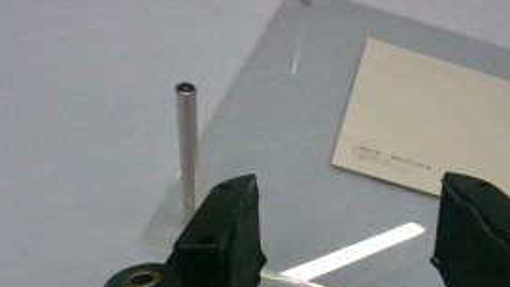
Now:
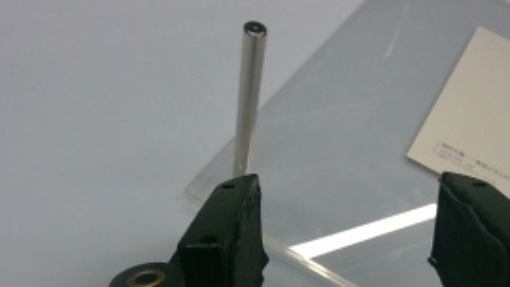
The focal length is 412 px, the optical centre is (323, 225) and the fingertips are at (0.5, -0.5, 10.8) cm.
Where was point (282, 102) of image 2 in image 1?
[214, 136]
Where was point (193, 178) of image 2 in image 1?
[151, 217]
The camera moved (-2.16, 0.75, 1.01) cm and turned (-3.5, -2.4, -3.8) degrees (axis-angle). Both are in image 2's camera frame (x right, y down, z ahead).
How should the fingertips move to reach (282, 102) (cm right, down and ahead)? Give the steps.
Match in image 1: (214, 136)
Lens distortion: small
Corrected for the turn = (214, 136) rotated by (3.5, 2.4, 3.8) degrees = (238, 104)
Shift in x = 238 - 282 = -44 px
Pixels from centre = 238 - 323 = -85 px
Depth = (focal length * move right - pixels from centre * move ahead) / shift = (412 * (-2.16) - (-85) * 1.01) / (-44) = (-889.92 - (-85.85)) / (-44) = -804.07 / (-44) = 18.3 cm
Right of the camera = (x - centre x) * depth / focal length = (282 - 323) * 18.3 / 412 = -1.8 cm
Down from the camera = (y - centre y) * depth / focal length = (102 - 225) * 18.3 / 412 = -5.5 cm
Offset = (right, down, depth) - fingertips = (-1.8, -5.5, 18.3) - (0.5, -0.5, 10.8) = (-2.3, -5.0, 7.5) cm
Would closing now pinch that exact spot? no
